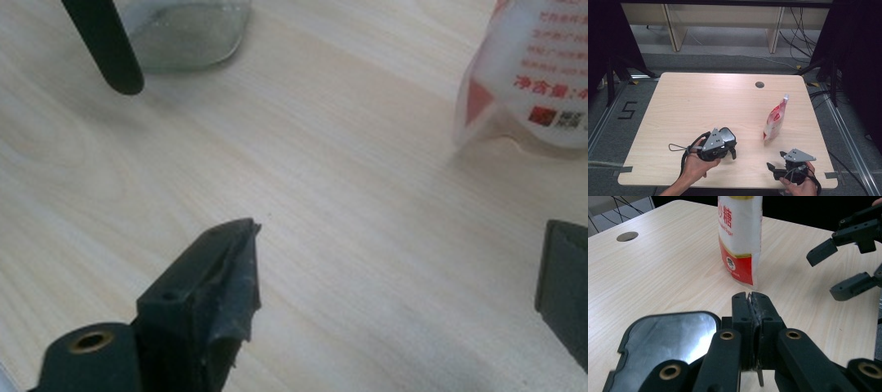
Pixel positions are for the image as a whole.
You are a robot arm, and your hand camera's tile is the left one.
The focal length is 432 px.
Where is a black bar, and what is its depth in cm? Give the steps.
Pixel: (98, 32)
Opposite edges: (85, 41), (120, 21)
Span in the image = √((120 − 85)² + (41 − 21)²) = 40 px
Actual span ≈ 1.5 cm
Distance from the camera = focal length × actual span / span in the image = 432 × 1.5 / 40 = 16.2 cm
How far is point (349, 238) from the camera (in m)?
0.16
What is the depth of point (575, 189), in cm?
17.0
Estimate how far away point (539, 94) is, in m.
0.15
